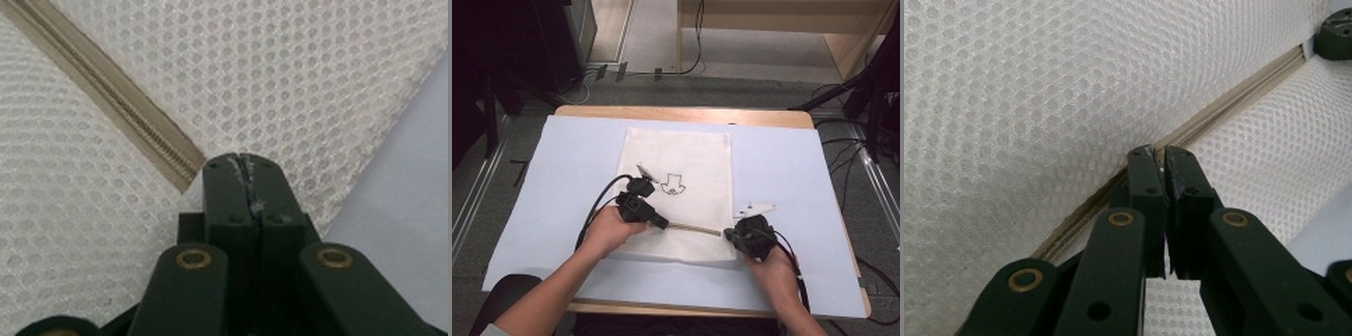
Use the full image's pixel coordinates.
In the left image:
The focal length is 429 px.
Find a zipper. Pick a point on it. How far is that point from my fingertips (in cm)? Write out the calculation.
Where the fingertips would meet: pixel (247, 203), depth ≈ 11.2 cm
Zipper: pixel (93, 72), depth ≈ 11.6 cm
Forward = object depth - fingertip depth = 11.6 - 11.2 = 0.4 cm
Right of the fingertips ≈ -4.2 cm
Down from the fingertips ≈ -3.6 cm
Total distance = sqrt(forward^2 + right^2 + down^2) = sqrt(0.4^2 + (-4.2)^2 + (-3.6)^2) = 5.5 cm
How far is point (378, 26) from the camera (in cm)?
11.0
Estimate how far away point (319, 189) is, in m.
0.095
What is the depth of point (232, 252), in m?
0.075
